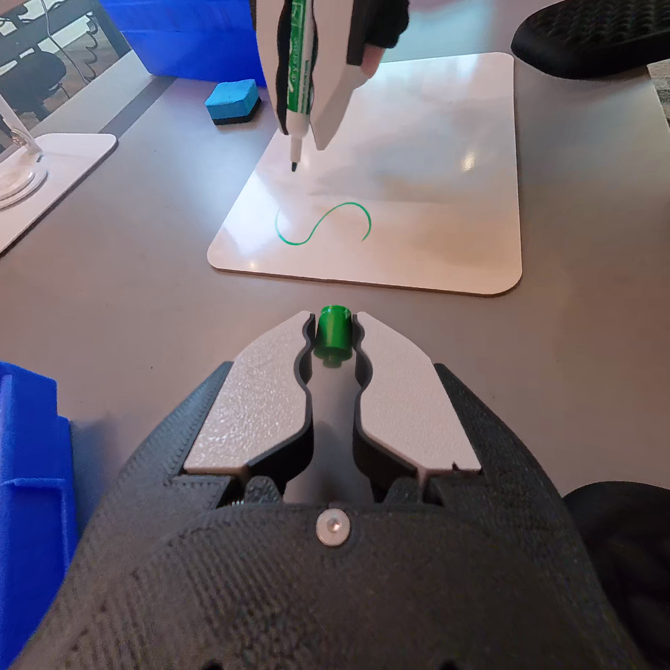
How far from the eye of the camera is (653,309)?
6.07 inches

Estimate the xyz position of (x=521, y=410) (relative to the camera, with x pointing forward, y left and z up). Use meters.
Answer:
(0.142, -0.094, -0.038)

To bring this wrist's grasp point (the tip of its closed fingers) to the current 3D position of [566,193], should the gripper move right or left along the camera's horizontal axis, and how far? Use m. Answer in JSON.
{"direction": "right", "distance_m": 0.166}

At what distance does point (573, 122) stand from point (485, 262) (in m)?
0.172

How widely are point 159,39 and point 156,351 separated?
0.469 m

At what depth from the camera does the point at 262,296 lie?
20.3 centimetres

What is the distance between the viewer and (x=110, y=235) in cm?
26.7

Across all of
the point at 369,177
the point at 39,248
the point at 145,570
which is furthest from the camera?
the point at 39,248

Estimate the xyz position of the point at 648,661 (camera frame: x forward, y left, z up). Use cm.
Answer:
(8.7, -9.7, -10.1)

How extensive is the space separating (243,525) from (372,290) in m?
0.160

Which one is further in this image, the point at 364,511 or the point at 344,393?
the point at 344,393

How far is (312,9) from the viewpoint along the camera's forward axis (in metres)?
0.162

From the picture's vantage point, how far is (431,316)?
0.174 meters

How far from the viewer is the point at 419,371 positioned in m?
0.092

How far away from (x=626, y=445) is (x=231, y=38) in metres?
0.514

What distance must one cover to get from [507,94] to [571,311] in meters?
0.240

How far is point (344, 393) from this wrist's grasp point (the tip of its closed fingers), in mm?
46

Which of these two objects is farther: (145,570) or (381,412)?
(381,412)

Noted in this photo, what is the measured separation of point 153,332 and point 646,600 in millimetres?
275

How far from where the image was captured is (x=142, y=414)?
17.4 cm

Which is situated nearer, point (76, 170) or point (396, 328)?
point (396, 328)

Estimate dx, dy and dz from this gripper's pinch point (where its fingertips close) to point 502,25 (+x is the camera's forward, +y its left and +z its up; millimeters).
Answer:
(189, -199, 358)

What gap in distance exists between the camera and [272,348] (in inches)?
4.02

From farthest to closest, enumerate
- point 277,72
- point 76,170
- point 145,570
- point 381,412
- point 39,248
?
point 76,170, point 39,248, point 277,72, point 381,412, point 145,570

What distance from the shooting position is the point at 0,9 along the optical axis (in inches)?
41.48

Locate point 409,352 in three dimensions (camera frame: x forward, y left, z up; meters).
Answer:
(0.100, -0.026, -0.006)

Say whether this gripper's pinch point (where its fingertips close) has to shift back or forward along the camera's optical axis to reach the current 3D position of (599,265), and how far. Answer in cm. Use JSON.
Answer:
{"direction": "forward", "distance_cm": 2.7}
